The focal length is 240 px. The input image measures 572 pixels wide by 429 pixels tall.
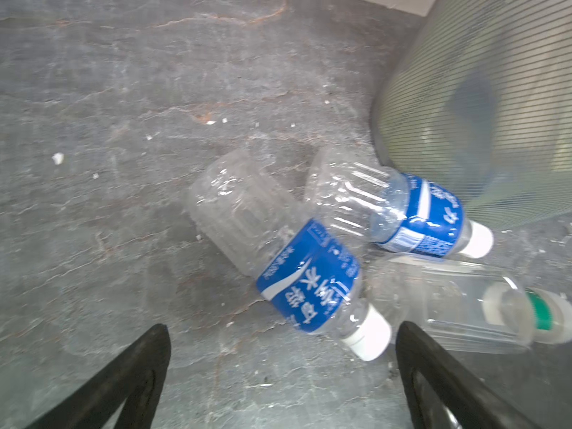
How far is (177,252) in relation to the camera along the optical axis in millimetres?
195

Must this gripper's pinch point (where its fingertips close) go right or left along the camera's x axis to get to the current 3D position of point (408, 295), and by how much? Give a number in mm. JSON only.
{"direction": "right", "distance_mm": 86}

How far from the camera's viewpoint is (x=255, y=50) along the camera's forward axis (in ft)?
0.94

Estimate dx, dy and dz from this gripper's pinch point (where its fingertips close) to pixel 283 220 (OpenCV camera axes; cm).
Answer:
(0.0, -4.3, 6.3)

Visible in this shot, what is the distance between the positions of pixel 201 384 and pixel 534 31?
291mm

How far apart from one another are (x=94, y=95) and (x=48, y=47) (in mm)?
73

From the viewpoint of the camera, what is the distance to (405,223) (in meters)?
0.18

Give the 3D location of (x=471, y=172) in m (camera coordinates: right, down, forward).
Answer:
(0.155, -0.033, 0.200)

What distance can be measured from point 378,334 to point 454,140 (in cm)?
15.7

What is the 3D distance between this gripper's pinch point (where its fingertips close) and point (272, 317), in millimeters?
103

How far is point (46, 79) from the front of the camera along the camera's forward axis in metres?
0.22

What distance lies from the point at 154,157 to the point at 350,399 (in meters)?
0.25

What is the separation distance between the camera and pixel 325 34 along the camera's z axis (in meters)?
0.32

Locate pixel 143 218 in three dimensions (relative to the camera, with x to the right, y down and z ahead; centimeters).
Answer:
(-11.8, 0.3, 19.8)

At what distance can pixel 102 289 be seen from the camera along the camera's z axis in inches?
6.96

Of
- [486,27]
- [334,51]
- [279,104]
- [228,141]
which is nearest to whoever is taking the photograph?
[486,27]

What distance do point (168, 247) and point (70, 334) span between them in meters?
0.08

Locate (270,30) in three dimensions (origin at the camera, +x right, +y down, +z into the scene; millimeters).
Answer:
(-20, -224, 303)

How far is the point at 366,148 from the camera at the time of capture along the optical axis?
10.71 inches

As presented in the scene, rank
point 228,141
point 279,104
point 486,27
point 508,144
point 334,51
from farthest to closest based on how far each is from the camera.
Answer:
point 334,51, point 279,104, point 228,141, point 508,144, point 486,27

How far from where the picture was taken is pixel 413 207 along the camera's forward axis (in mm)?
181

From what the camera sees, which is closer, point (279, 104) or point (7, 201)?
point (7, 201)

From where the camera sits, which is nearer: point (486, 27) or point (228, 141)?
point (486, 27)

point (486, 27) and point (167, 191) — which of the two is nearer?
point (486, 27)

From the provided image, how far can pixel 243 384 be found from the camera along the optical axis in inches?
6.95

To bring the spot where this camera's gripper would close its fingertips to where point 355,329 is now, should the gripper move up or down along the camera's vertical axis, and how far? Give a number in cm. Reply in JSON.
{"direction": "down", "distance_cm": 2.2}

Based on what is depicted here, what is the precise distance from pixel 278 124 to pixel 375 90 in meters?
0.15
